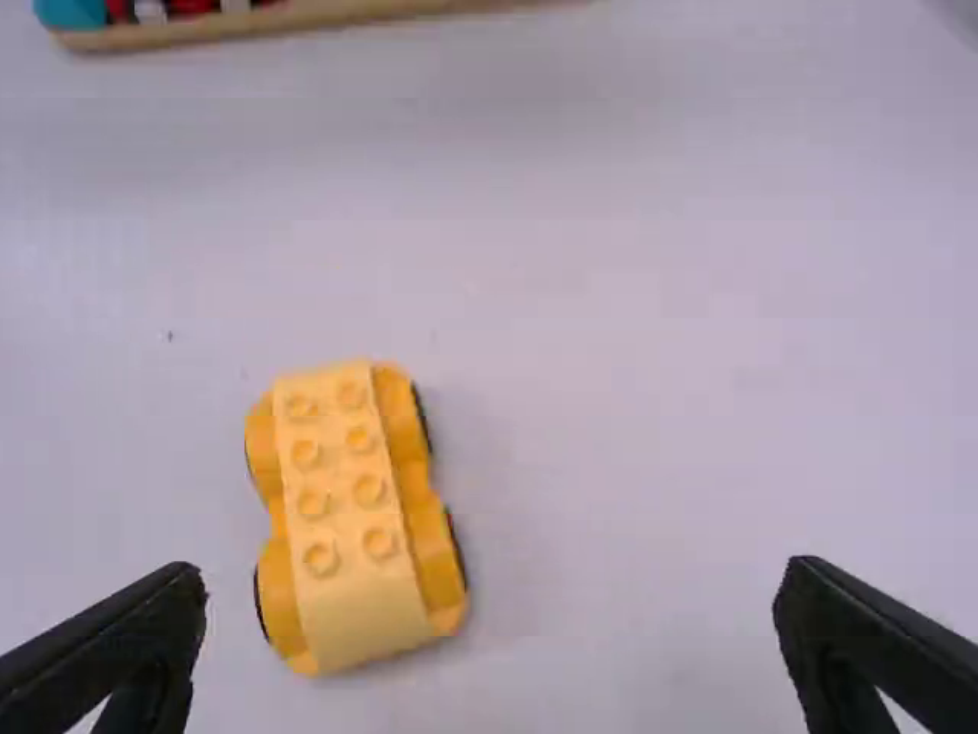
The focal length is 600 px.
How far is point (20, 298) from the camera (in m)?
0.266
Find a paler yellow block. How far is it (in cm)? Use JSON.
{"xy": [358, 574], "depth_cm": 16.4}
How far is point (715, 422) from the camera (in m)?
0.232
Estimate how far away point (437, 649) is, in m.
0.191
